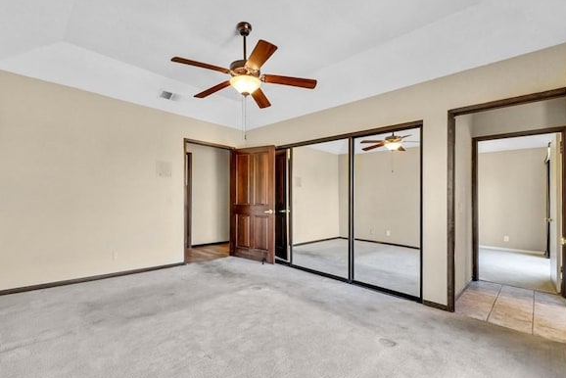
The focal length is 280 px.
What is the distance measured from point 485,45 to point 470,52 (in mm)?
126

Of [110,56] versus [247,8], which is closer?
[247,8]

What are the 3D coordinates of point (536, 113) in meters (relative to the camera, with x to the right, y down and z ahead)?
(3.27, -0.98, 3.71)

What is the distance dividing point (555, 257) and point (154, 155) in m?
6.02

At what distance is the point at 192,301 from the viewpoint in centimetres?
312

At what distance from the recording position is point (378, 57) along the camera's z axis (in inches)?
134

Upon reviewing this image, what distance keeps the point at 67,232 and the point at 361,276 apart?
13.6ft

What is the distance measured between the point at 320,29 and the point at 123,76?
9.08ft

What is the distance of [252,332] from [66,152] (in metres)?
3.35

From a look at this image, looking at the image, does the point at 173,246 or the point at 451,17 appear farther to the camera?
the point at 173,246

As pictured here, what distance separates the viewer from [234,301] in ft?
10.3

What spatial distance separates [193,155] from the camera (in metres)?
6.67

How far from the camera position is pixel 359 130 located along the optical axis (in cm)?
390

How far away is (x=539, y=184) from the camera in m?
6.54

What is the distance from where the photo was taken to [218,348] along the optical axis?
7.05 ft

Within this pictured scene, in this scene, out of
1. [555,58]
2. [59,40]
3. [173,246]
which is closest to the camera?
[555,58]

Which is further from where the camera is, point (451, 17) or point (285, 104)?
point (285, 104)

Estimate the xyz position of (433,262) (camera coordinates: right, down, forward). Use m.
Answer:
(1.68, 0.83, 3.16)

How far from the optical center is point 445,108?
3.13 m

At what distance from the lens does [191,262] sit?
4968mm

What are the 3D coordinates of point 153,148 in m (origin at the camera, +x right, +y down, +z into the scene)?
(-2.12, -0.66, 4.47)

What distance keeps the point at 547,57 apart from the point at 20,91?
5.59 m

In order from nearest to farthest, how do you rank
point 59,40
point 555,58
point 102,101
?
point 555,58 < point 59,40 < point 102,101
